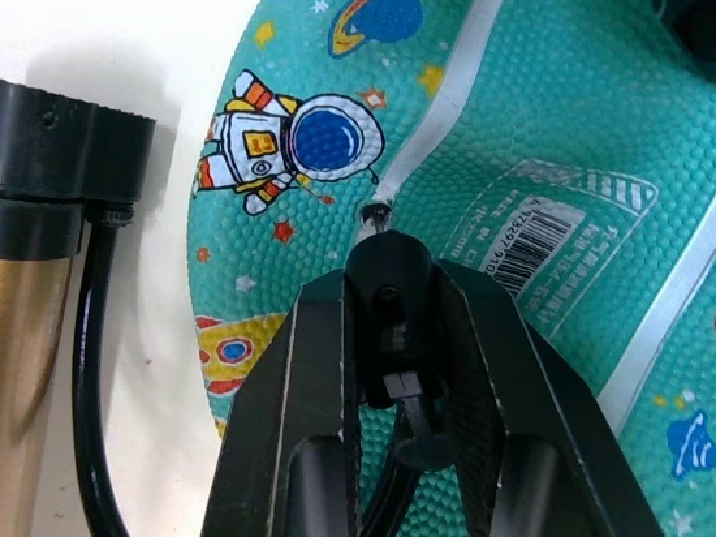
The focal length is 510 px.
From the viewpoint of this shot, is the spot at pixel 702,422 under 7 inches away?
Yes.
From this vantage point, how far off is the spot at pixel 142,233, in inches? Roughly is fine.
5 inches.
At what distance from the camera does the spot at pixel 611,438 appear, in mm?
63 millimeters.
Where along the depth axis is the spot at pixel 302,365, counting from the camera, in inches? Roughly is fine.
3 inches.
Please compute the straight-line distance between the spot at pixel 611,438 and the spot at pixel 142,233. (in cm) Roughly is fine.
11 centimeters.
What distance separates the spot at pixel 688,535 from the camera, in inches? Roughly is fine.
3 inches.
